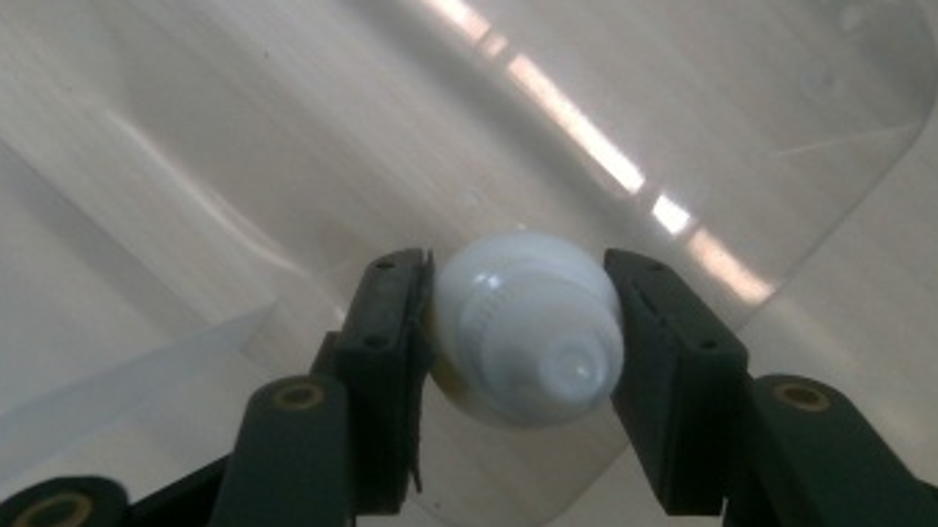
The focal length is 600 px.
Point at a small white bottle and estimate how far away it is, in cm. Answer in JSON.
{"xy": [528, 340], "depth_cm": 7.7}
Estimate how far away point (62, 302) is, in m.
0.157
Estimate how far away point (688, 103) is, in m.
0.151
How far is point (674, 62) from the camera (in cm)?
15.0
